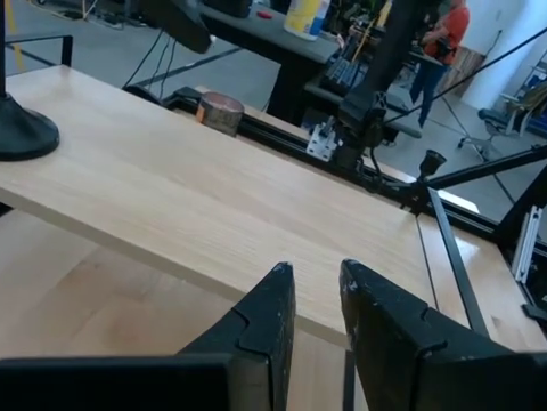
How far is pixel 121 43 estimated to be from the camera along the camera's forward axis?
346.4 cm

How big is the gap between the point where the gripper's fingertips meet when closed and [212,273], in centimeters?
12.4

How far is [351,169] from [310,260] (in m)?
0.532

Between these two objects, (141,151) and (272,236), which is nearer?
(272,236)

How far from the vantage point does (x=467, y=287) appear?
9.32 inches

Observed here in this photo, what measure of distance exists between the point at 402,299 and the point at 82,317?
1.094ft

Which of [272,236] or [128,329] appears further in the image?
[128,329]

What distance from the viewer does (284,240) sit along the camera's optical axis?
10.74 inches

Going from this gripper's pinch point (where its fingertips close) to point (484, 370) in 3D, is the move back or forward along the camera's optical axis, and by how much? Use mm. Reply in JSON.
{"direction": "back", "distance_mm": 68}

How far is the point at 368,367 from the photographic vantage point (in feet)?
0.266

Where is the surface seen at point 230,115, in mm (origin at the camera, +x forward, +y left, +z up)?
(618, 71, 149)

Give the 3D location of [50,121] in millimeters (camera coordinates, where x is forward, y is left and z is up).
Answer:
(279, 168, 63)

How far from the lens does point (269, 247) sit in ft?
0.855

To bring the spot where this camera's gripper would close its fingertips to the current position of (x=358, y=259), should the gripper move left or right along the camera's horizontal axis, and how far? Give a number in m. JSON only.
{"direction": "right", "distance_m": 0.054}

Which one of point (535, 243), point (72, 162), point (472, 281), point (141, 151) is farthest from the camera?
point (535, 243)

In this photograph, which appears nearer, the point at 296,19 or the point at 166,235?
the point at 166,235

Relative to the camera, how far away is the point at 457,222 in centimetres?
76.3

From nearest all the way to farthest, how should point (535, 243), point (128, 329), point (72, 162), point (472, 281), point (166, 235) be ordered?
point (166, 235) → point (72, 162) → point (128, 329) → point (472, 281) → point (535, 243)

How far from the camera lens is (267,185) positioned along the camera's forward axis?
32.9 cm

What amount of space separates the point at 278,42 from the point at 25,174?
0.902 m

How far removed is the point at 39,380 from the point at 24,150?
0.258 meters

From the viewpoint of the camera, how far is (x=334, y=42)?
128.0 centimetres

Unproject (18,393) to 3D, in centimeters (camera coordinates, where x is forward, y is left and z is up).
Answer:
(3.6, 2.5, -1.9)

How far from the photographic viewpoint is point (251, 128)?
0.781 m

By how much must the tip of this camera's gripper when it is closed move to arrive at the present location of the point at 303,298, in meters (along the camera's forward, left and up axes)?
(0.121, -0.007, -0.038)

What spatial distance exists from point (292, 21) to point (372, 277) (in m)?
1.180
